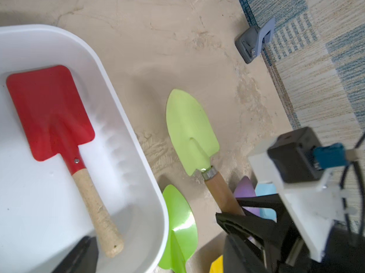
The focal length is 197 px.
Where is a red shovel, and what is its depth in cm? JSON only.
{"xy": [51, 109], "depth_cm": 21.8}
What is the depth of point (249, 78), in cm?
44.2
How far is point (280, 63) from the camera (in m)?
0.53
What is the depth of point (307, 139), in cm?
15.3
